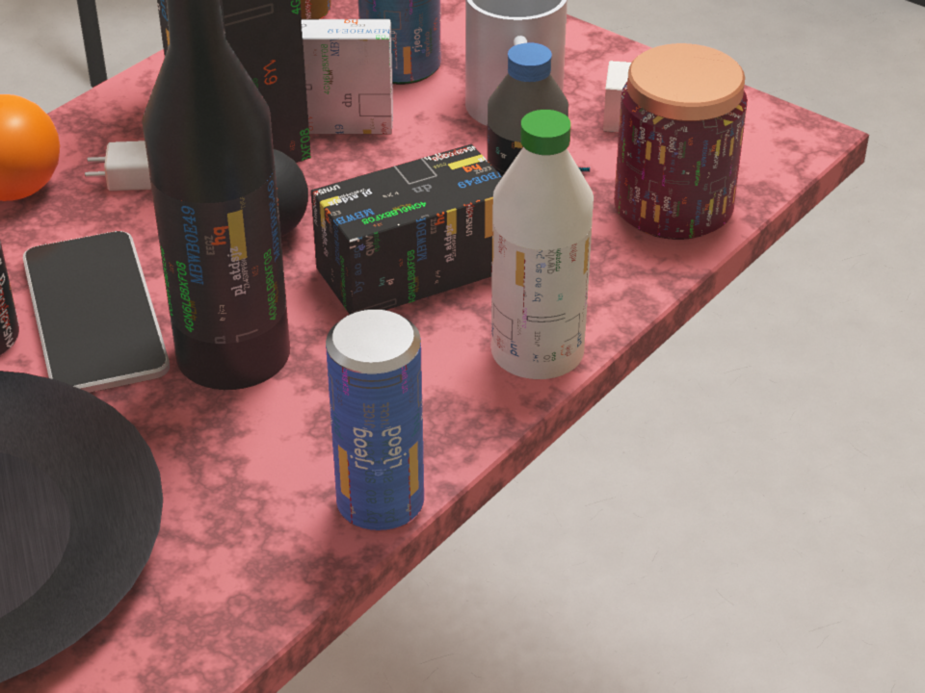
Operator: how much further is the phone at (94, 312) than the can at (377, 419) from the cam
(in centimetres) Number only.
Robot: 20.7
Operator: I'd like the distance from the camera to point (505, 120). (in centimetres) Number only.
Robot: 119.9
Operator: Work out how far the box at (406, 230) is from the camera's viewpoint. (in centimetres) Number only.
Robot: 115.4
